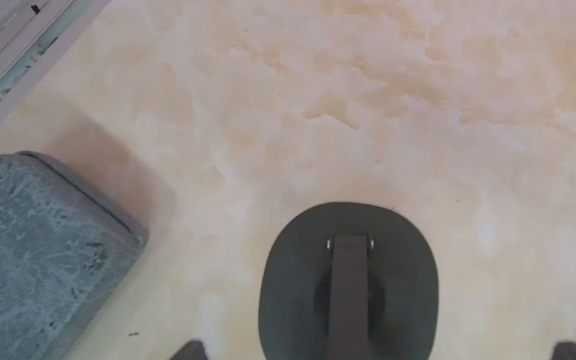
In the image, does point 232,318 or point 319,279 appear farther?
point 232,318

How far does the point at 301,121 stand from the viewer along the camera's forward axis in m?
0.21

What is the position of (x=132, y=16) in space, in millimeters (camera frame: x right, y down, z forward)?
(-80, -82, 235)

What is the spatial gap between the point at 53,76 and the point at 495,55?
0.751 feet

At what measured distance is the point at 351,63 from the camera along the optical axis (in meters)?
0.21

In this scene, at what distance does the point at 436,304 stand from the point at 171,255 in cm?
12.6

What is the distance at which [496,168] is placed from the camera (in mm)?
192

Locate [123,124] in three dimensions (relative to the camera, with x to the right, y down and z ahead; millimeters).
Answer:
(-79, -28, 227)

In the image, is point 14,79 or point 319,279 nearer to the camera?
point 319,279

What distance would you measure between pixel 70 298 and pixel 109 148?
0.07 m

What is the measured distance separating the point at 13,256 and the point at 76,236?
2.3 cm

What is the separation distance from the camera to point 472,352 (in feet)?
0.61

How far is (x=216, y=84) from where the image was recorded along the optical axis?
22.2 centimetres

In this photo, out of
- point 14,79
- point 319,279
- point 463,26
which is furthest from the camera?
point 14,79

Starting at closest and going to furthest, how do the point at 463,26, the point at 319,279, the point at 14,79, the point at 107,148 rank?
the point at 319,279, the point at 463,26, the point at 107,148, the point at 14,79

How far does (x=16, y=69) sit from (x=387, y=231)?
0.720 ft

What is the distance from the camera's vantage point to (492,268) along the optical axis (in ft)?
0.62

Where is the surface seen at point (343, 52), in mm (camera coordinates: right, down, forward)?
(30, -64, 213)

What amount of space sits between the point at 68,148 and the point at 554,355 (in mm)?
223

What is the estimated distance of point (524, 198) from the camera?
0.19 m

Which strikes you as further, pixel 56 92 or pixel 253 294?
pixel 56 92

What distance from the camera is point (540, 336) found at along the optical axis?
180 millimetres

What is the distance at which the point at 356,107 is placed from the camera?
20.9cm
